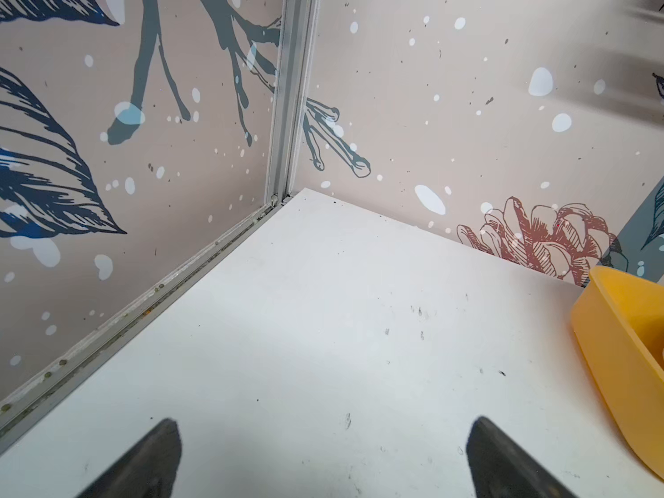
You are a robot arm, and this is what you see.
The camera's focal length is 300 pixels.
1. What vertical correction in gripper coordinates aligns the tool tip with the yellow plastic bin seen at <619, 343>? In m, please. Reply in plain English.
The TCP, moving up or down in the end effector's frame to center on the yellow plastic bin seen at <619, 343>, needs to go 0.108 metres down.
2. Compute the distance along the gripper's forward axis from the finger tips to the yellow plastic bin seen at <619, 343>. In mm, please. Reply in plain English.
The gripper's remaining advance to be level with the yellow plastic bin seen at <619, 343> is 159 millimetres.
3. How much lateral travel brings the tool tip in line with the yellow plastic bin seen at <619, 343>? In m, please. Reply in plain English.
The side-to-side move that centers the gripper on the yellow plastic bin seen at <619, 343> is 0.288 metres right.
